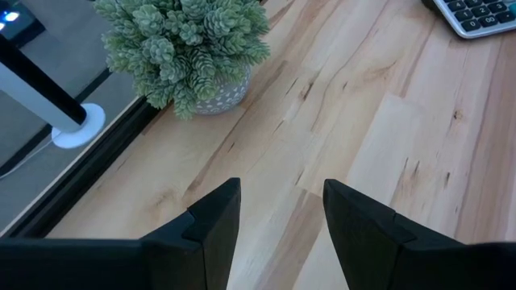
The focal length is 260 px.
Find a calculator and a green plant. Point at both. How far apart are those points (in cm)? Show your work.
Calculator: pixel (479, 18), depth ≈ 32.4 cm
Green plant: pixel (181, 43), depth ≈ 22.4 cm
Difference in the image plane ≈ 34.9 cm
Depth difference = 32.4 - 22.4 = 10.0 cm
Straight-line distance = sqrt(difference in the image plane^2 + depth difference^2) = sqrt(34.9^2 + 10.0^2) = 36.3 cm
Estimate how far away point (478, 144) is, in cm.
25.5
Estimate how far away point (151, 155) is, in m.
0.292
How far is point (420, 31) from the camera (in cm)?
34.5
